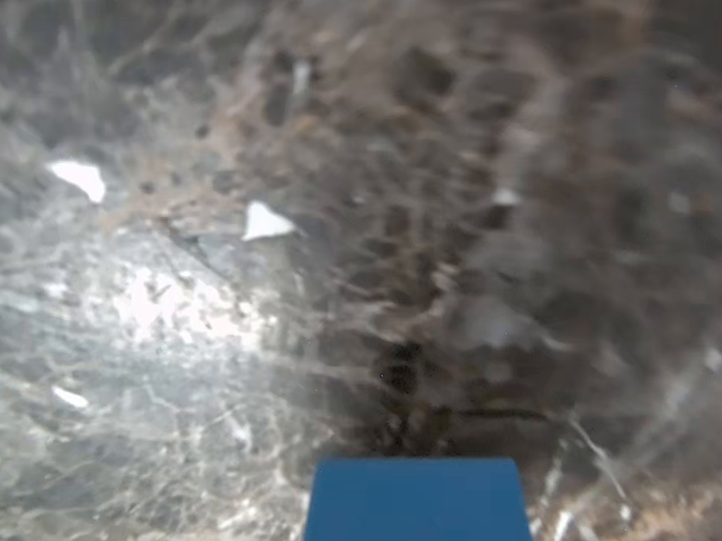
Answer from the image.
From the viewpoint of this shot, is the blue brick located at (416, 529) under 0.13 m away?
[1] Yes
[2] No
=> 1
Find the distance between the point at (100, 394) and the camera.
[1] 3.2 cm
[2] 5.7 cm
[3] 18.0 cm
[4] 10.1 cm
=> 4
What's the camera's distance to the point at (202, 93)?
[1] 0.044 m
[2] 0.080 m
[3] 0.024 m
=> 2
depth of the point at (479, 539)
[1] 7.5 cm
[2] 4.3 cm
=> 1
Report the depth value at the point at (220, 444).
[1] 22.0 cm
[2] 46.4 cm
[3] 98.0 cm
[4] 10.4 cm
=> 4
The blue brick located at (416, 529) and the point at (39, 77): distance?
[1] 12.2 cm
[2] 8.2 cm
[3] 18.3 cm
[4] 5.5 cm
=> 2
